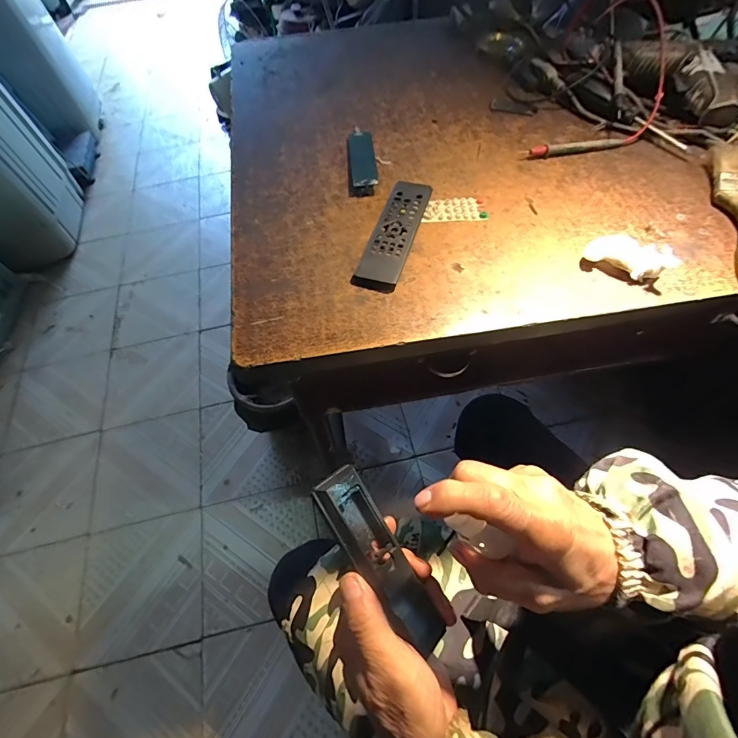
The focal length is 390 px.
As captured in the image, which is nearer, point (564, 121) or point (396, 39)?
point (564, 121)

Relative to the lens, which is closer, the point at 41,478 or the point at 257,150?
the point at 257,150

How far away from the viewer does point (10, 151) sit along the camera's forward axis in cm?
140.1

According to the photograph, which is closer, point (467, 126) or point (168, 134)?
point (467, 126)

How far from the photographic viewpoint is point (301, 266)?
14.58 inches

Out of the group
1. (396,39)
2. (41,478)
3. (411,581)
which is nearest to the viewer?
(411,581)

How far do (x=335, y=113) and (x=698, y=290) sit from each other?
458 mm

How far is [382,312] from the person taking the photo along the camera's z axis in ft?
1.117

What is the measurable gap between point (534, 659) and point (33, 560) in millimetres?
1215

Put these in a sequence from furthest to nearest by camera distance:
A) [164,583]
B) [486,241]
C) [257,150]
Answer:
[164,583] → [257,150] → [486,241]

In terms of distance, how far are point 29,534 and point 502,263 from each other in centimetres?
132.7

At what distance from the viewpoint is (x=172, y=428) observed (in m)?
1.174

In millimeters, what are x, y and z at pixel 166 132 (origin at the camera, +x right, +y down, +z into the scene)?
(-1143, -1337, 2212)

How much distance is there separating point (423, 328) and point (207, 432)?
3.289 ft

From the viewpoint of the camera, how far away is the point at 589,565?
0.776ft

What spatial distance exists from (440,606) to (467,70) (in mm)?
672

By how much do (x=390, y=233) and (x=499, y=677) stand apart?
420 mm

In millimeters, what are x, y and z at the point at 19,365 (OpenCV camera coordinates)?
(-1177, -12, 1321)

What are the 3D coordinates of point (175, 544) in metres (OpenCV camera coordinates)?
(-0.493, 0.447, 1.001)

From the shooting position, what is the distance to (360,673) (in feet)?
0.814

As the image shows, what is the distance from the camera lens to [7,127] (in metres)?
1.428

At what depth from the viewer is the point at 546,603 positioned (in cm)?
23.7

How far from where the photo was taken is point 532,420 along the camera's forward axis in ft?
2.078
